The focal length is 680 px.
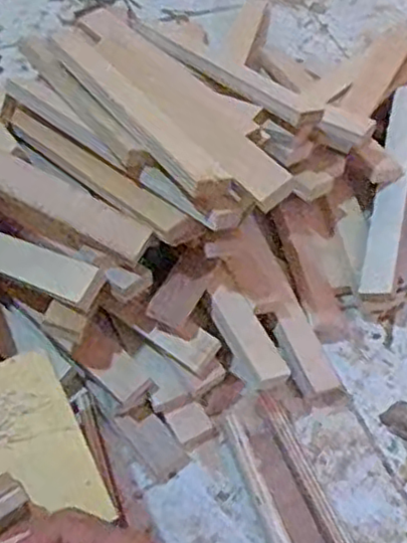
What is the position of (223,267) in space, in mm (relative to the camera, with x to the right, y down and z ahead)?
(21, -4, 721)

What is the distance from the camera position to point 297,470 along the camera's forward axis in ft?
2.23

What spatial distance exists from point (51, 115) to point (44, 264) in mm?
193

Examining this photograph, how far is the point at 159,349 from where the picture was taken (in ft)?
2.26

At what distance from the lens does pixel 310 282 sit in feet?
2.68

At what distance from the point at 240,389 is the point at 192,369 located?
0.10 metres

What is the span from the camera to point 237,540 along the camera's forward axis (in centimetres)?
65.9

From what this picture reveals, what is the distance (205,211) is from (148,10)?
0.62m

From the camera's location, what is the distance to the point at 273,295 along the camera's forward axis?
2.448 ft

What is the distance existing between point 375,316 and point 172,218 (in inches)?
11.85

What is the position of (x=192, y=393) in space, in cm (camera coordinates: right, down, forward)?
(-1.1, 12.5, 70.1)

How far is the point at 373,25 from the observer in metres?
1.14

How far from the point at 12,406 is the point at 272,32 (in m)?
0.77

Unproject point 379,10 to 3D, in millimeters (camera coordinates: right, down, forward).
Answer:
(306, -453, 1173)

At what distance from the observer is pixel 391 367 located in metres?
0.78

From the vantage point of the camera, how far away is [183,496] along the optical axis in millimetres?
684

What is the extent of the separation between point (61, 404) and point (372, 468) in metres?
0.33

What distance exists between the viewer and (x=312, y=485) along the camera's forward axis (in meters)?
0.68
